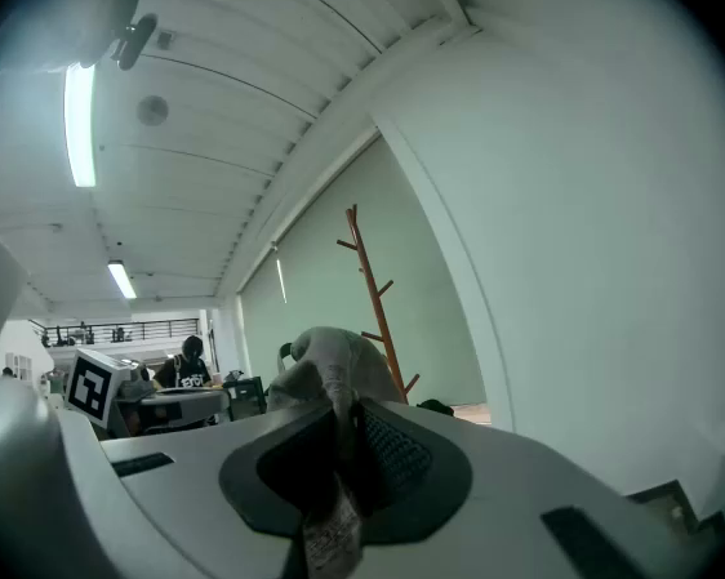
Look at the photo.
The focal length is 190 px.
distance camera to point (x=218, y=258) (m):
2.64
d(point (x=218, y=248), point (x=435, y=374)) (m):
3.10
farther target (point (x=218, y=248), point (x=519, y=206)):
point (x=218, y=248)
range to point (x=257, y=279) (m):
2.64
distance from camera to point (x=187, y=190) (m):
1.43
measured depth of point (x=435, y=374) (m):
1.07
